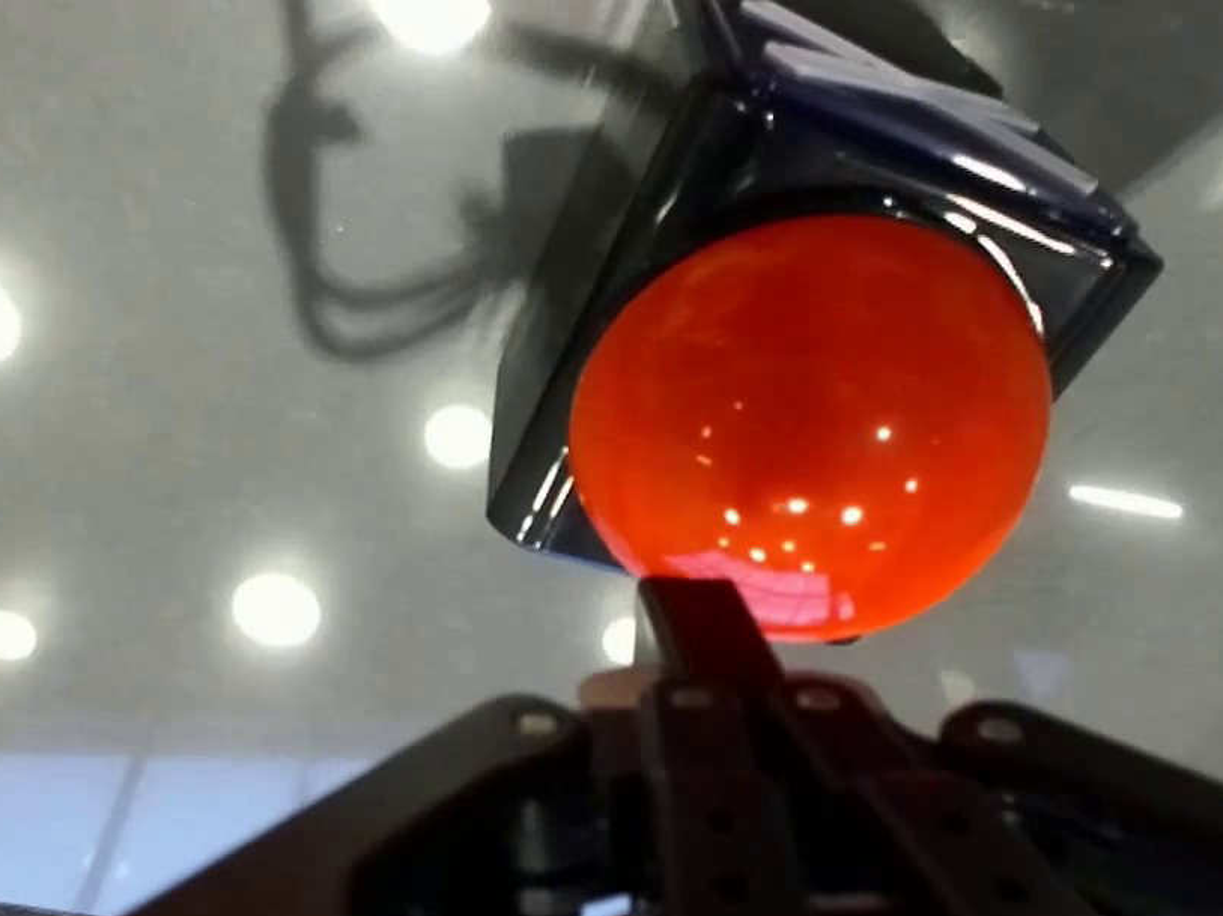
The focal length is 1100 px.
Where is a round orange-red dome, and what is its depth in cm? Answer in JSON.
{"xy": [814, 408], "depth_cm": 18.0}
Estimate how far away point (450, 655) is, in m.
0.381
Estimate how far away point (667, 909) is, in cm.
8.6
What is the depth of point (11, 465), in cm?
33.9
